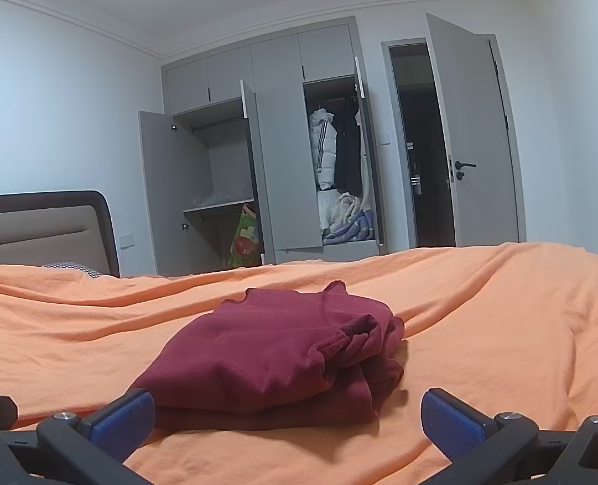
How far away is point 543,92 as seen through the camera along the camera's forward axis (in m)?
2.702

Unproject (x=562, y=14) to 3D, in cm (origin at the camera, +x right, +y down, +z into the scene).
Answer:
(177.1, -162.7, 205.4)

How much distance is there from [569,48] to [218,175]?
3415mm

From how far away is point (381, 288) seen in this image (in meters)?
0.770

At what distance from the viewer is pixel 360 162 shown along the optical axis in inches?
127.86

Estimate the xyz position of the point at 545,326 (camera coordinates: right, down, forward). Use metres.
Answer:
(0.303, 0.094, 0.431)

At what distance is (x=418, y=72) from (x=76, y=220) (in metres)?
2.812

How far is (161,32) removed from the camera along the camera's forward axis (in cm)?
334.4

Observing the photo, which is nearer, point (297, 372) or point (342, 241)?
point (297, 372)

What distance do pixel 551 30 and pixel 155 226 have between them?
350.0 cm

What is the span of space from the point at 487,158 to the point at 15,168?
304.0 centimetres

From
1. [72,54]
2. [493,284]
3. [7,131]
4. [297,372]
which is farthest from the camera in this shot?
[72,54]

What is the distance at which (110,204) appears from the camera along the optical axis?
2815 mm

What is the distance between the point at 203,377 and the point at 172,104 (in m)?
3.778

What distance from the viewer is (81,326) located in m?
0.673

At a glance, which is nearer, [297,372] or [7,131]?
[297,372]

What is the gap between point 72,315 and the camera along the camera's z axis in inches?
27.85

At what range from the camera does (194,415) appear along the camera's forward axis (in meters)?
0.227

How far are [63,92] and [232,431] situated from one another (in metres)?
2.933

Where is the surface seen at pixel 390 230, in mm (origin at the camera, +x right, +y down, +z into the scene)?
(701, -103, 3117)

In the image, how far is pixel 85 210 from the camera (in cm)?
227.6

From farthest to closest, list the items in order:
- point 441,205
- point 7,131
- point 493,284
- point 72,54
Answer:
point 441,205 > point 72,54 > point 7,131 > point 493,284
